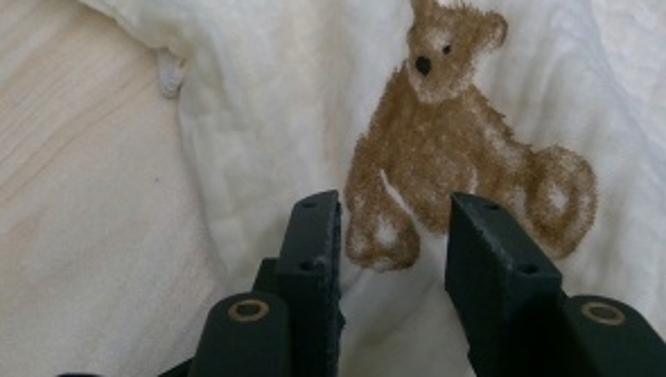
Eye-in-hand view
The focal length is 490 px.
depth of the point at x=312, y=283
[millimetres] About 72 mm.
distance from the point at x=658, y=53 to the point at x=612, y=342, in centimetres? About 9.4 cm.
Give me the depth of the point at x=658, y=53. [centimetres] About 12.1 cm.
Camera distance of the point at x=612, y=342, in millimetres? About 61 mm.
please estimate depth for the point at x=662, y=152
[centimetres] About 10.7 cm.
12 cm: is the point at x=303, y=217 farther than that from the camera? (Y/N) N.
